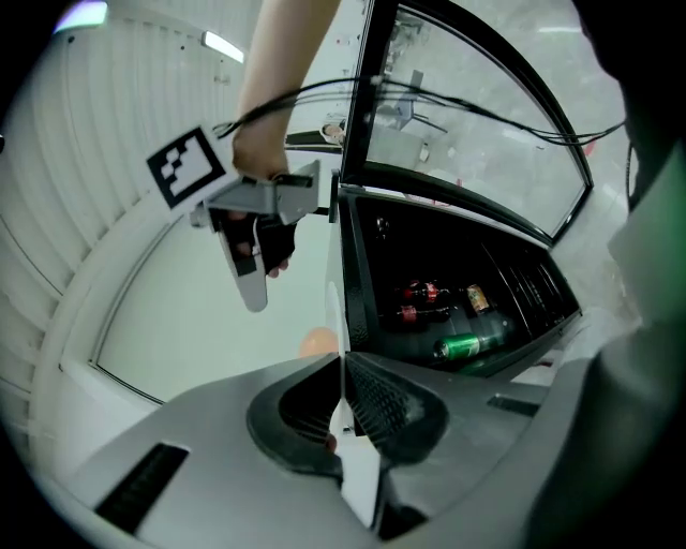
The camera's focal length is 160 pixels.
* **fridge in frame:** Yes
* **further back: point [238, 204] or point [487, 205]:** point [487, 205]
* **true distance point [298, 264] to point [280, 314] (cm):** 42.1
